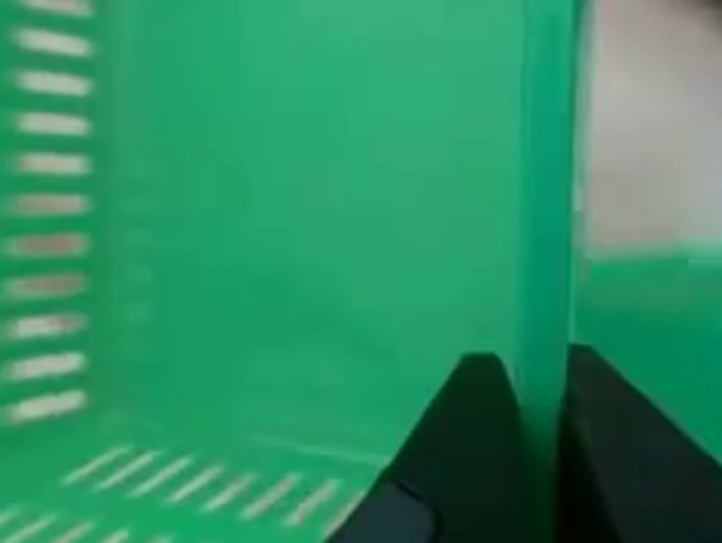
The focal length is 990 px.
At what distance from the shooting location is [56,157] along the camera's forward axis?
186 millimetres

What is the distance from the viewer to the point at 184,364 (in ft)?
0.616

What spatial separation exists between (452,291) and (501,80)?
3.6 centimetres

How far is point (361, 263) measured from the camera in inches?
6.88

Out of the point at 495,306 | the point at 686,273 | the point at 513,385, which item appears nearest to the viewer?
the point at 513,385

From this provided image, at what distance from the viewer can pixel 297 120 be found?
0.178 m

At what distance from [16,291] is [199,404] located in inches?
1.53

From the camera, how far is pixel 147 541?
162 mm

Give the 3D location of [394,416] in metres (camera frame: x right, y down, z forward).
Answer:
(0.006, 0.025, 0.174)

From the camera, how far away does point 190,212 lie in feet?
0.610

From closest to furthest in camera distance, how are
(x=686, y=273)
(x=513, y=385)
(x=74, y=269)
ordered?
1. (x=513, y=385)
2. (x=74, y=269)
3. (x=686, y=273)

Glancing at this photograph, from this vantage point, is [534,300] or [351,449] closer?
[534,300]

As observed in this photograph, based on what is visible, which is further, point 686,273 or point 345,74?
point 686,273

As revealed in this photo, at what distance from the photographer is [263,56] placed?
7.07 inches

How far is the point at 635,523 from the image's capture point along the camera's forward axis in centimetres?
6.7

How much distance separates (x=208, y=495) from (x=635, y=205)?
0.651 feet

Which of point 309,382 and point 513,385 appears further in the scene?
point 309,382

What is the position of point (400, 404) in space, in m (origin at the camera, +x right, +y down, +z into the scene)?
(0.007, 0.023, 0.173)

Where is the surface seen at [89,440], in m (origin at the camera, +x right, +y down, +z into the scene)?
(-0.051, 0.032, 0.189)

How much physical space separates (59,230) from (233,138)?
37 mm

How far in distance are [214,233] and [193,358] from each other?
0.024m

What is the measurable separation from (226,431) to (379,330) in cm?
3.5

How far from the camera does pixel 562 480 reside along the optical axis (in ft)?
0.278
